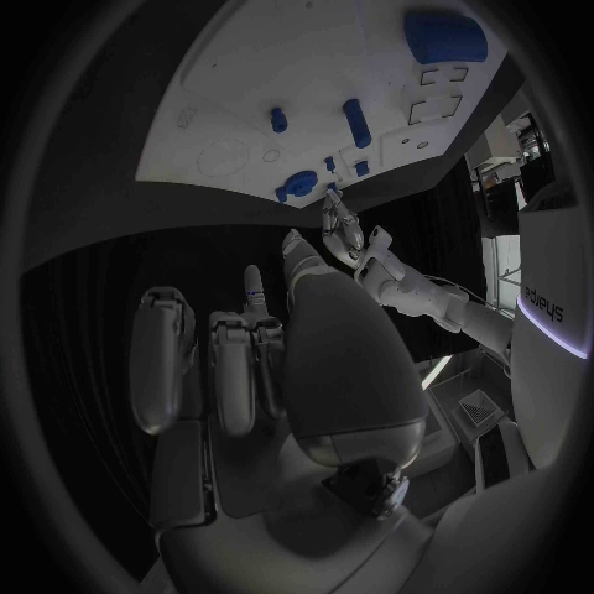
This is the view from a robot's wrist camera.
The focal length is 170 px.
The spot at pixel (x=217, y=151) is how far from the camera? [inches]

5.6 in

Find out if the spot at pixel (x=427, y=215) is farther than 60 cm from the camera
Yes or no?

Yes

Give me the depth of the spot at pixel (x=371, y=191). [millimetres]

457 mm

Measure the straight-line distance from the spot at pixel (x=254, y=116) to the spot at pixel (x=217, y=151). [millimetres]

63 mm

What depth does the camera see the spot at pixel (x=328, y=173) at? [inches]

11.2 in

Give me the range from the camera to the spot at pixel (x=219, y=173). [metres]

0.183 m

